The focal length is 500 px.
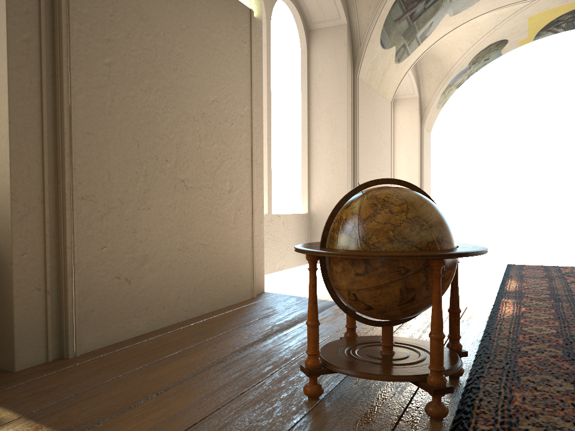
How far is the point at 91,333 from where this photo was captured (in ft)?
14.4

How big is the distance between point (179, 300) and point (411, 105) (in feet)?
48.0

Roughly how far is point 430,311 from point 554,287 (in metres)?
2.84

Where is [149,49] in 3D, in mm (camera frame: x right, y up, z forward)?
(-1388, 1771, 5014)

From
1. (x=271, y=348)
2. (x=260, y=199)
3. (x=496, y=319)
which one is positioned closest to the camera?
(x=271, y=348)

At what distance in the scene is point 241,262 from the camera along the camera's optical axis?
263 inches

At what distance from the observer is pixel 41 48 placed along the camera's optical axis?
399 centimetres

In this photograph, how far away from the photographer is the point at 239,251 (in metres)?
6.62

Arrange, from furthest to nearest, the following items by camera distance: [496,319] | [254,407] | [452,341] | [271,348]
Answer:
[496,319] > [271,348] > [452,341] > [254,407]

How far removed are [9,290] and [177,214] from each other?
6.47 feet

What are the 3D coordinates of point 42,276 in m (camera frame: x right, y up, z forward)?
(-1.98, -0.41, 4.03)

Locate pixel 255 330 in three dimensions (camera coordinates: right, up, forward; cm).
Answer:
(-33, -107, 509)

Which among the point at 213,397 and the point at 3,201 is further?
the point at 3,201

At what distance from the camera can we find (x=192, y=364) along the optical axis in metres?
3.97

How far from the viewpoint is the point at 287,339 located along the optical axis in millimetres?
4709

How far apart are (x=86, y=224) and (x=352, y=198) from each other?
239 centimetres

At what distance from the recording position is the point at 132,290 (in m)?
4.82

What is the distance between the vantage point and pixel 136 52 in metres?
4.85

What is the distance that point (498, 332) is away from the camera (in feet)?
15.8

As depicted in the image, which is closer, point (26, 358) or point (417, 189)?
point (417, 189)

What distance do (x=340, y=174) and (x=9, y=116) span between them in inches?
310

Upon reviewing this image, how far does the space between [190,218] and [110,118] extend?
1.51m

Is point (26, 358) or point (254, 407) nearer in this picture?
point (254, 407)
